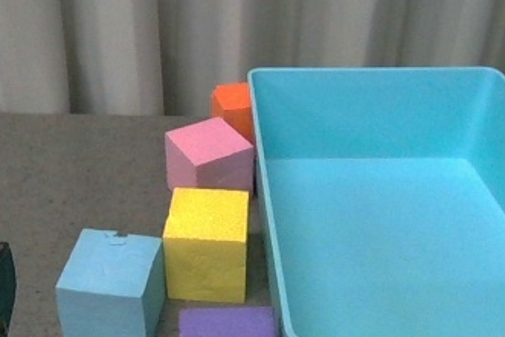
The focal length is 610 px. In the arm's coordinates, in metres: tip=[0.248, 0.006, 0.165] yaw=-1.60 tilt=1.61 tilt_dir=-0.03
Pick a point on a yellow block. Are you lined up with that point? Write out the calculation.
Yellow block: pixel (206, 226)
Where the gripper would land if lowered straight down: below the image
Gap right in the image ≈ -0.013 m
Gap up in the image ≈ 0.280 m
Image right, in the arm's axes = (cos(yaw), sin(yaw)) = (cos(-1.60), sin(-1.60)) = (-0.029, -1.000)
Image up, in the arm's axes = (-sin(yaw), cos(yaw)) = (1.000, -0.029)
Move = gap right × image right + gap up × image up = -0.013 × (-0.029, -1.000) + 0.280 × (1.000, -0.029) = (0.280, 0.005) m
New position = tip + move = (0.248, 0.006) + (0.280, 0.005) = (0.528, 0.011) m
Length of the move = √(0.280² + 0.005²) = 0.280 m
Lined up (within 0.02 m)? 0.280 ≥ 0.02, so no
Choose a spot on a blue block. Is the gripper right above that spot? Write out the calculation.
Blue block: pixel (112, 282)
Where the gripper would land if lowered straight down: below the image
Gap right in the image ≈ -0.077 m
Gap up in the image ≈ 0.232 m
Image right, in the arm's axes = (cos(yaw), sin(yaw)) = (cos(-1.60), sin(-1.60)) = (-0.029, -1.000)
Image up, in the arm's axes = (-sin(yaw), cos(yaw)) = (1.000, -0.029)
Move = gap right × image right + gap up × image up = -0.077 × (-0.029, -1.000) + 0.232 × (1.000, -0.029) = (0.234, 0.070) m
New position = tip + move = (0.248, 0.006) + (0.234, 0.070) = (0.482, 0.076) m
Length of the move = √(0.234² + 0.070²) = 0.244 m
Lined up (within 0.02 m)? 0.244 ≥ 0.02, so no
